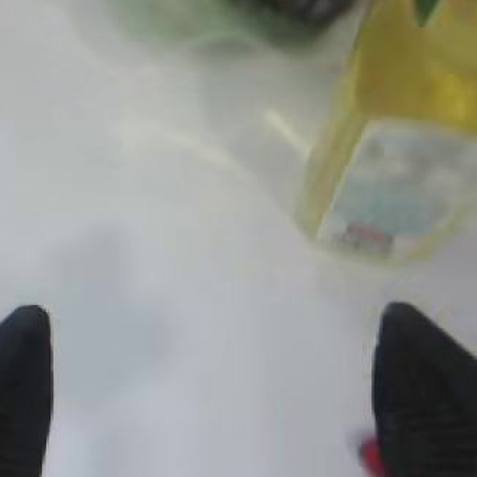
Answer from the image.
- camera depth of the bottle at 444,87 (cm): 19.6
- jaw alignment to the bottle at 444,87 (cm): right 6.4, then up 2.2
